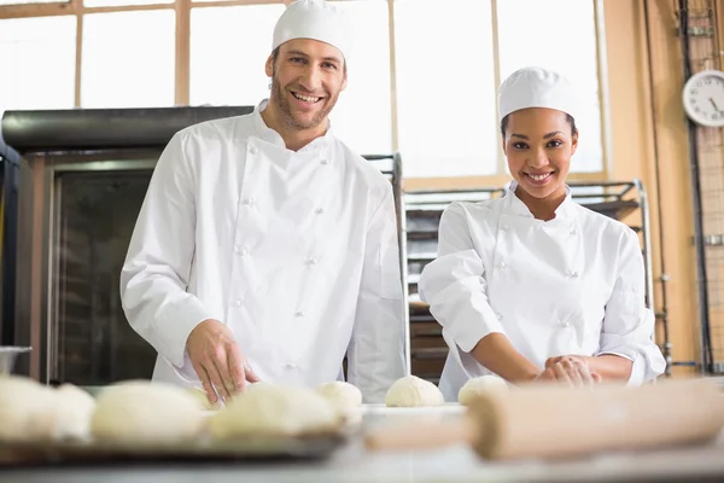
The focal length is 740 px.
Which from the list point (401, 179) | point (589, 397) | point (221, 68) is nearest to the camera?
point (589, 397)

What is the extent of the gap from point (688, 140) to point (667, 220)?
1.85ft

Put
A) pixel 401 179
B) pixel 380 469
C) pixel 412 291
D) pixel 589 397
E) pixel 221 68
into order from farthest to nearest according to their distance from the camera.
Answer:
pixel 221 68, pixel 412 291, pixel 401 179, pixel 589 397, pixel 380 469

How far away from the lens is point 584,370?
124 cm

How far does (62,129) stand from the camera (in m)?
2.48

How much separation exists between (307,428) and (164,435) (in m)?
0.11

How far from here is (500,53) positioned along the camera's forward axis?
218 inches

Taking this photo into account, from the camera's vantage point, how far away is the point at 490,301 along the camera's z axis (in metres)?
1.59

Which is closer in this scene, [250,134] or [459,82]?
[250,134]

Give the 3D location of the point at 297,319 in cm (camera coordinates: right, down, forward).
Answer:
(-14, 17, 166)

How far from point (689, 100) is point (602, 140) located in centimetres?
64

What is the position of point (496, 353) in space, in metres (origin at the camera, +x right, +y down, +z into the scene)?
(0.26, 0.21, 1.42)

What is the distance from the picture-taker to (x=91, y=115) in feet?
8.13

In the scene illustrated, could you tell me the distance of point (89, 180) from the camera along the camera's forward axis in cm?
255

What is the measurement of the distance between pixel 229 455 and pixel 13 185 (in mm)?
2599

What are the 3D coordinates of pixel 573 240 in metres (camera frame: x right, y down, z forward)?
(0.47, 0.00, 1.63)

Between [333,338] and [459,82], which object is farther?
[459,82]

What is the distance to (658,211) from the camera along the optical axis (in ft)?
16.8

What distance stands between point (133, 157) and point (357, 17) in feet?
11.6

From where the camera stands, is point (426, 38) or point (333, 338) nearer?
point (333, 338)

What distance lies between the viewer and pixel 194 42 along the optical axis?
226 inches

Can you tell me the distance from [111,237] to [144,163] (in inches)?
10.8

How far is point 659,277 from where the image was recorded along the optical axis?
16.5 ft
